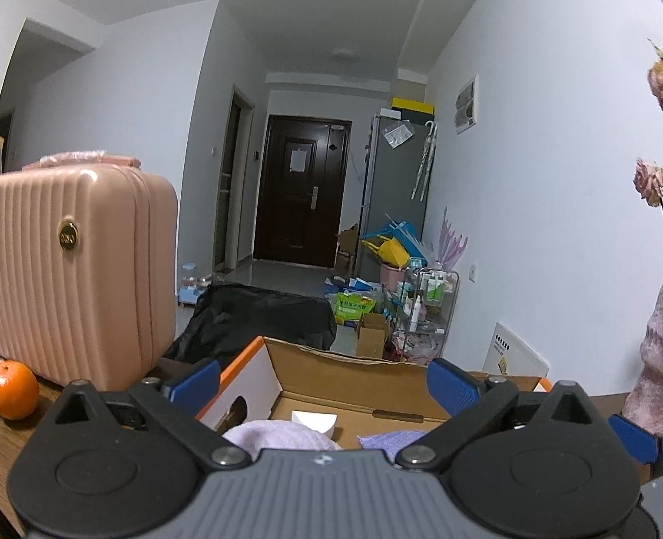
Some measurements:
(1) Tell me the distance from the viewpoint to the surface at 324,41. [m]
Solution: 2.87
(2) Tell me the distance from the viewpoint to the surface at 515,524. [m]
Solution: 0.03
(3) Tell me the distance from the viewpoint to the surface at 335,125. [m]
Solution: 4.27
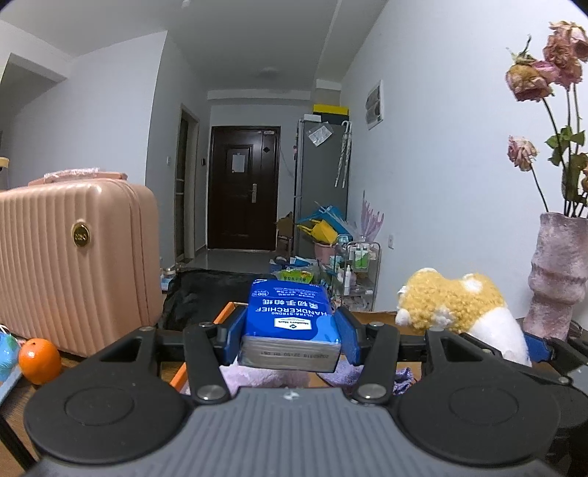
(4) Tell me the distance from the viewpoint to the surface at 372,80. [m]
Solution: 1.96
(5) Tell me the distance from the viewpoint to the surface at 200,156. [m]
Solution: 3.90
(6) Tell me the distance from the viewpoint to the surface at 181,74. [m]
Solution: 2.65
